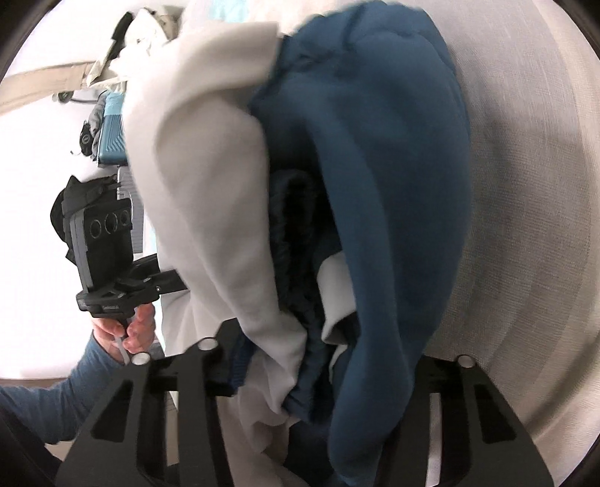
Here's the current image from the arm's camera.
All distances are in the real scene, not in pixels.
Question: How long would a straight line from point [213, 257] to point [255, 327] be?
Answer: ~2.8 centimetres

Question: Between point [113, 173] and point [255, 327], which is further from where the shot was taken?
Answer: Point [113, 173]

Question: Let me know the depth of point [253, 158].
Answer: ~6.0 centimetres

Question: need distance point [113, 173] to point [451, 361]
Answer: ~130.8 centimetres

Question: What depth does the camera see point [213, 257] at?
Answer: ~6.6 centimetres

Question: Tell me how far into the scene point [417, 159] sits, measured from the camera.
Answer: ~5.2 centimetres

